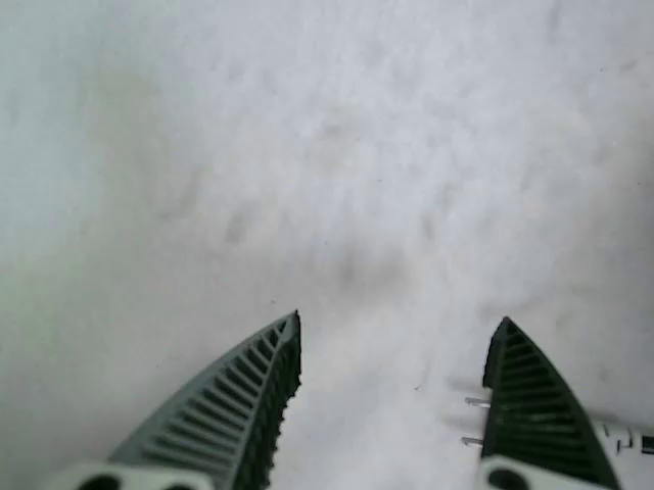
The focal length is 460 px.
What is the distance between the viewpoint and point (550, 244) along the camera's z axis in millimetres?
143

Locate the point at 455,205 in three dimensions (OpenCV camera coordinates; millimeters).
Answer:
(43, -11, 146)

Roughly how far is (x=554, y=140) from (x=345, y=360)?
0.310 ft

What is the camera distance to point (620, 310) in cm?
14.0

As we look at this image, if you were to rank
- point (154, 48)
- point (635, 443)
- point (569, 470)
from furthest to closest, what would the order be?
point (154, 48)
point (635, 443)
point (569, 470)

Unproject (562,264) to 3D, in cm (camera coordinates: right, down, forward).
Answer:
(7.5, 0.8, 14.2)

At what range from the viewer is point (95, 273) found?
15.6 centimetres

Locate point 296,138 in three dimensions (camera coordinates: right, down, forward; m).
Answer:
(-0.007, -0.033, 0.153)

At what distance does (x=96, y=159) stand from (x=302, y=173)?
0.071 m

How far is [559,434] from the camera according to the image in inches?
3.51

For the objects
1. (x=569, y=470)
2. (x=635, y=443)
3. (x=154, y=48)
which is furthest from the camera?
(x=154, y=48)

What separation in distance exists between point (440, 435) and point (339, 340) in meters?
0.041

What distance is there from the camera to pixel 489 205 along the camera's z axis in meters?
0.145

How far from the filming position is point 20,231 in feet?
0.526

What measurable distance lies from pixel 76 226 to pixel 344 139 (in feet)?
0.312

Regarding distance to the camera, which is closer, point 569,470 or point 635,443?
point 569,470

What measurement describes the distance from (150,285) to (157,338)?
0.018 m

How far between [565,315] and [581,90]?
70 mm

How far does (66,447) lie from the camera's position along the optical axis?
15.2 centimetres

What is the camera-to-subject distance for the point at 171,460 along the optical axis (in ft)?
0.262

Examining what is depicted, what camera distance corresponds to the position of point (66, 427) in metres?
0.153

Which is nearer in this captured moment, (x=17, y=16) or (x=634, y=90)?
(x=634, y=90)
